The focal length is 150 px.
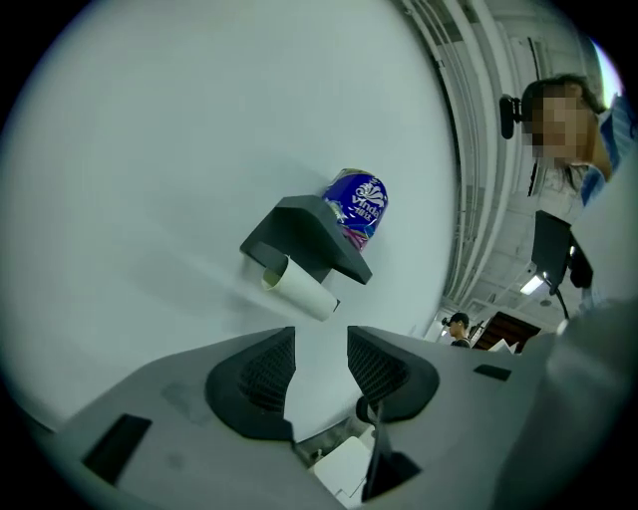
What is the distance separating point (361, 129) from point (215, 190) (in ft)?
0.983

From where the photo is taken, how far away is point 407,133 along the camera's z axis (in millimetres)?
369

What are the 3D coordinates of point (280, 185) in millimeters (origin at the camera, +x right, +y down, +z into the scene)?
(-60, -99, 201)

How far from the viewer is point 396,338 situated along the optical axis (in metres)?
0.069

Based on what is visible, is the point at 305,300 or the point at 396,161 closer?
the point at 305,300

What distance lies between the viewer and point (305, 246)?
252mm

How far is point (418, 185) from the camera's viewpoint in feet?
1.605

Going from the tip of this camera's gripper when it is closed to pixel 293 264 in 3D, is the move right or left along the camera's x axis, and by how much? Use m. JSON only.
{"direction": "left", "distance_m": 0.036}

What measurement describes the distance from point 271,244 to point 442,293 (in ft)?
11.765

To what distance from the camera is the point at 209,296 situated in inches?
6.97

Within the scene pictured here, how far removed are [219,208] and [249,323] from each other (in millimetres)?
185

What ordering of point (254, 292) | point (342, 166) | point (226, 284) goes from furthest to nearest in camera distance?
point (342, 166), point (254, 292), point (226, 284)

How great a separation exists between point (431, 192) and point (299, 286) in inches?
31.55

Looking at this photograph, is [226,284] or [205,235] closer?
[205,235]

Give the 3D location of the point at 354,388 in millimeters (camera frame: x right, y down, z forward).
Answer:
(204, 858, 757)

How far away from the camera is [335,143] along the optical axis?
23.3 cm

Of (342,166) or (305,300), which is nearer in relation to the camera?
(305,300)

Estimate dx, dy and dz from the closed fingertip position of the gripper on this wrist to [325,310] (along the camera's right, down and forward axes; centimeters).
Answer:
(-0.4, 1.9, 7.6)

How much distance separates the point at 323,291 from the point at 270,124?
0.239 meters

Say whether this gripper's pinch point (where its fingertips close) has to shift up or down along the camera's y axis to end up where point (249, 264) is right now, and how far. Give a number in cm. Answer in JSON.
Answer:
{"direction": "up", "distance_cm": 3.9}

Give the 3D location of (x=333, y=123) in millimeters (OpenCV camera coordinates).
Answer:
(20, -235, 218)

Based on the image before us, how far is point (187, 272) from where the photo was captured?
0.502 ft

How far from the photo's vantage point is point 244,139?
0.501ft

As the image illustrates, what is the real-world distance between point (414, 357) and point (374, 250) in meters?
0.361

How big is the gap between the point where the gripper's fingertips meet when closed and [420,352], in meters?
0.068

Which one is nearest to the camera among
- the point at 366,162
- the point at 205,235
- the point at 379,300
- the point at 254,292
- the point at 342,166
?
the point at 205,235

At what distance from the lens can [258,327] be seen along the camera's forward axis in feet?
0.786
